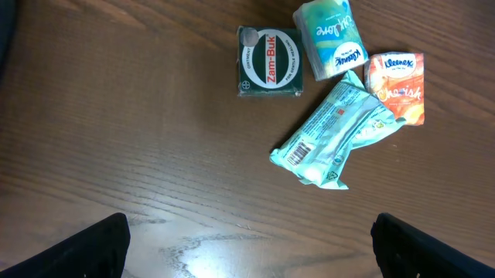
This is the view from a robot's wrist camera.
The barcode near (303,150) on the left side of the tool? Return a boolean. -> false
How far must I push the gripper forward so the fingertips line up with the small box near (271,46)? Tell me briefly. -> About 18.2 cm, forward only.
Where does the small box near (271,46) sit, left or right, with respect to the gripper? Tell me briefly. -> I'd say right.
What distance along the pointing axis separates the jaws from the barcode near (303,150)? Tell me briefly. -> About 14.4 cm, forward only.
Would the teal wrapper near (351,122) remain out ahead of the end effector after it moves 10 cm forward? Return a boolean. -> true
